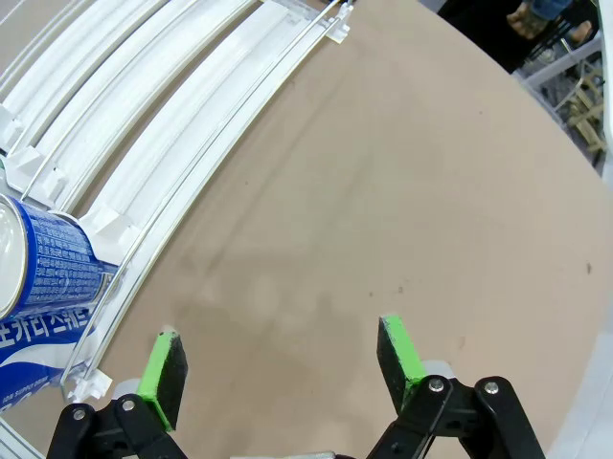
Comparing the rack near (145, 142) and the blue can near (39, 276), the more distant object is the rack.
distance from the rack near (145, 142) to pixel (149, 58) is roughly 3 inches
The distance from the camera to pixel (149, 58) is 10 inches.
